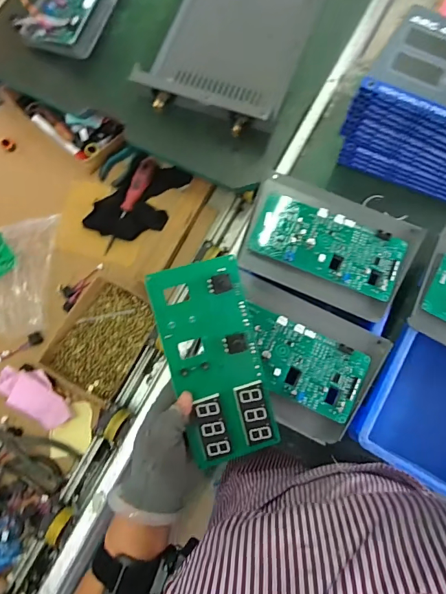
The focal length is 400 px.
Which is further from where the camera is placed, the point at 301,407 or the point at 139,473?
the point at 301,407

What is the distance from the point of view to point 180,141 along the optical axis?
688 millimetres

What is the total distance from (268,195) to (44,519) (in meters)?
0.555

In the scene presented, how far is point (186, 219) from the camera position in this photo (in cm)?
71.8

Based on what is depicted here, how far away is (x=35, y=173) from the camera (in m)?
0.810

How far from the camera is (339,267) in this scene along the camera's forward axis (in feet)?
1.689

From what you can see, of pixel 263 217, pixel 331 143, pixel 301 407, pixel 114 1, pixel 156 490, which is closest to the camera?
pixel 156 490

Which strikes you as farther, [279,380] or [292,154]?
[292,154]

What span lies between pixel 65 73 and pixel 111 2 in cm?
14.6

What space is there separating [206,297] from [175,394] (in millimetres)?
96

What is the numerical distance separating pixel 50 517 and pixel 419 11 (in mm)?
852

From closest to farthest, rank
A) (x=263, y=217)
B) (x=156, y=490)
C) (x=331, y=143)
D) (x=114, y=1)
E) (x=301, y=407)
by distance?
1. (x=156, y=490)
2. (x=301, y=407)
3. (x=263, y=217)
4. (x=331, y=143)
5. (x=114, y=1)

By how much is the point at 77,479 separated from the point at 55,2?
78.8cm

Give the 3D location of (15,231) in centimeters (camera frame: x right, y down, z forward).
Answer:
(-34.5, -11.2, 72.4)

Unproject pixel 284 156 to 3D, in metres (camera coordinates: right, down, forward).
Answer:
(0.104, -0.233, 0.659)

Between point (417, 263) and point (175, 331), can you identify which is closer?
point (175, 331)

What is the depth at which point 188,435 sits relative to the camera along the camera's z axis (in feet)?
1.307

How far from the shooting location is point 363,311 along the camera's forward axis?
1.680 feet

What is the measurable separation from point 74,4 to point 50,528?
83.5 centimetres

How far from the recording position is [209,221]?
0.739 metres

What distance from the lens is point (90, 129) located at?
759 millimetres

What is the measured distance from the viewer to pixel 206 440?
0.395 meters

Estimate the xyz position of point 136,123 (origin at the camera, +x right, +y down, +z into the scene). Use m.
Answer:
(-0.139, -0.289, 0.686)
